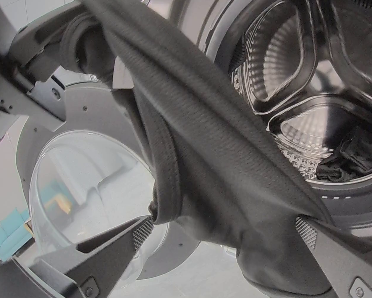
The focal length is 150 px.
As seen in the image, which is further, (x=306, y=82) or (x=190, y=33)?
(x=306, y=82)

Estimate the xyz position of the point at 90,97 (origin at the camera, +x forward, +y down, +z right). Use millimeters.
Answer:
(228, -79, -157)

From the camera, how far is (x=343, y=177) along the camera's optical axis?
16.9 cm

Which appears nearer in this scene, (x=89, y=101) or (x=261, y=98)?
(x=89, y=101)

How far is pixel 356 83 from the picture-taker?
0.192 meters

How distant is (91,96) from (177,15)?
0.584 ft

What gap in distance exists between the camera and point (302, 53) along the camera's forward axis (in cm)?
26.1

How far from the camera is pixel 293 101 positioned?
346 mm

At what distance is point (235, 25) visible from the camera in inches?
5.09

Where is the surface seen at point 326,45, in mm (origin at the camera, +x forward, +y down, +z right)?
(206, -235, 304)

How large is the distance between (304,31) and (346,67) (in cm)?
13.4

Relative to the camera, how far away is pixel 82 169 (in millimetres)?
260

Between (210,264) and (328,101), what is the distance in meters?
0.661

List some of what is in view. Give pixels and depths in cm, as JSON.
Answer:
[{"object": "drum", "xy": [338, 60], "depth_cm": 19.9}]

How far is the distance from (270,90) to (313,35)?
20.1cm

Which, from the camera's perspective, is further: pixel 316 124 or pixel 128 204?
pixel 316 124

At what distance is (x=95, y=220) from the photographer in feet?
0.935

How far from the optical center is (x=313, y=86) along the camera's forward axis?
27.7 cm
